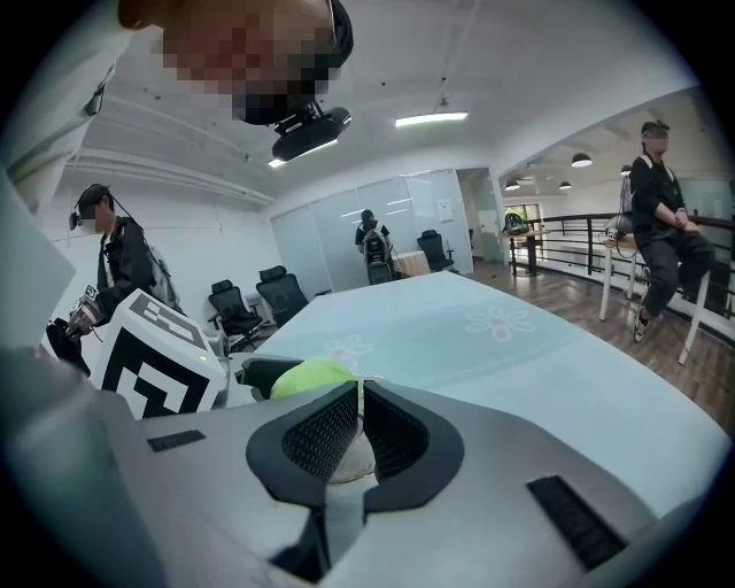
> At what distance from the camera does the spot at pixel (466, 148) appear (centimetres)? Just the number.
254.9
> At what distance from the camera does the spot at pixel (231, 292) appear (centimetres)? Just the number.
214.1
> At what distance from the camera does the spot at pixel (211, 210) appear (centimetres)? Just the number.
213.9
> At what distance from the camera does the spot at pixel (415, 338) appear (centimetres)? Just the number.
38.0
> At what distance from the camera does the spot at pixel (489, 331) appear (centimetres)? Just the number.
31.6
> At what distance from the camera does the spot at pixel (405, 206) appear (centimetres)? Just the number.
306.7
